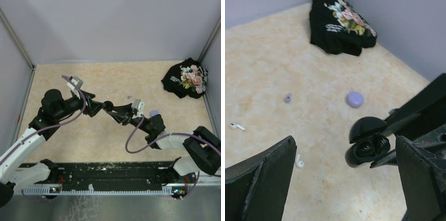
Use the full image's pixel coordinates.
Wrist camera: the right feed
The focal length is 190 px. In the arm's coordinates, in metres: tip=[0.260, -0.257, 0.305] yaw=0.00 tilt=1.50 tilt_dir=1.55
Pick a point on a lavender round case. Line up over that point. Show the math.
Lavender round case: at (355, 100)
Going straight down, the gripper lands at: (311, 207)
Offset right in the picture ≈ 0.090 m
Offset up in the picture ≈ 0.279 m
Picture right, in the arm's axes = (cos(yaw), sin(yaw)) = (cos(0.00), sin(0.00)) = (1.000, 0.000)
Picture up, in the arm's axes = (-sin(yaw), cos(yaw)) = (0.000, 1.000)
Move = offset right × picture right + offset up × picture up = 0.090 × (1.000, 0.000) + 0.279 × (0.000, 1.000) = (0.090, 0.279) m
Goal = tip + move = (0.260, -0.257) + (0.090, 0.279) = (0.350, 0.022) m
Length of the move = √(0.090² + 0.279²) = 0.293 m
Lined up to begin with (within 0.02 m)? 0.293 ≥ 0.02, so no
